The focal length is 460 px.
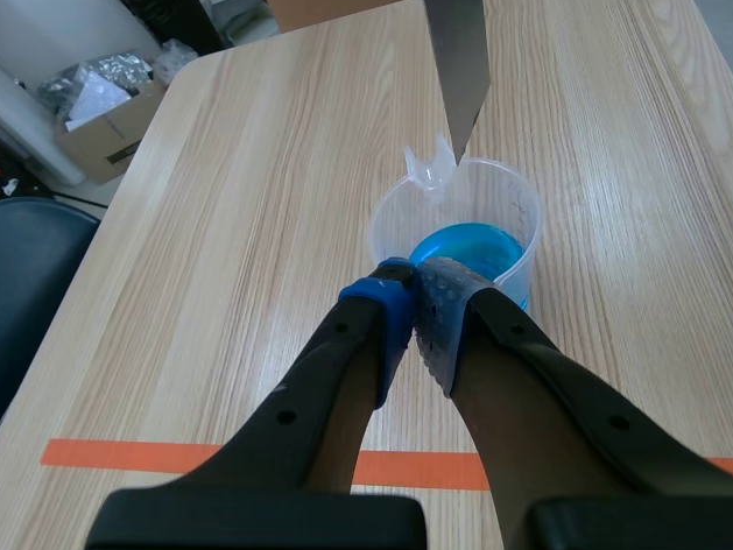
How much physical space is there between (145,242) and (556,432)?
47.1cm

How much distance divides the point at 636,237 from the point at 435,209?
139mm

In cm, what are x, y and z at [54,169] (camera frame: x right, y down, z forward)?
(-129.2, -43.7, 190.2)

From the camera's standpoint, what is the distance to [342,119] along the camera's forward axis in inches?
18.52

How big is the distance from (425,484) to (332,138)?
0.332m

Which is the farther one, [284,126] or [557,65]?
[284,126]

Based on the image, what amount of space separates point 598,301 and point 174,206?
405mm

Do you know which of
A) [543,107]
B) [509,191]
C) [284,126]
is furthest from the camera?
[284,126]

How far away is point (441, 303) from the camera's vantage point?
9.9 centimetres

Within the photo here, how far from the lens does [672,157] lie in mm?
325

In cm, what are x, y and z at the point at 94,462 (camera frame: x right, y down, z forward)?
(-20.0, 13.8, 33.3)

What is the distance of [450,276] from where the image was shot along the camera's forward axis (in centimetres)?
9.9

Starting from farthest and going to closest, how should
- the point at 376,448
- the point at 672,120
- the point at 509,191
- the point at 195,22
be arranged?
the point at 195,22 → the point at 672,120 → the point at 376,448 → the point at 509,191

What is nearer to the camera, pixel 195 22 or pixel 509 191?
pixel 509 191

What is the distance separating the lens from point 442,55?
0.515 feet

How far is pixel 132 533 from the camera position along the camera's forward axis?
1.50 inches

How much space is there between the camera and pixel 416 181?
0.266m

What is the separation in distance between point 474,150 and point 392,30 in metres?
0.242

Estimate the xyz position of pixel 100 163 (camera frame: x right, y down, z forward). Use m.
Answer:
(-1.092, -0.458, 1.892)

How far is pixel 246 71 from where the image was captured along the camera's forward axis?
1.936ft

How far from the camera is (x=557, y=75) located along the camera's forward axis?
40.9cm

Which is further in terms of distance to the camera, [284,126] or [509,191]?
[284,126]

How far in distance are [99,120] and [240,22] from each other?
78.5 cm
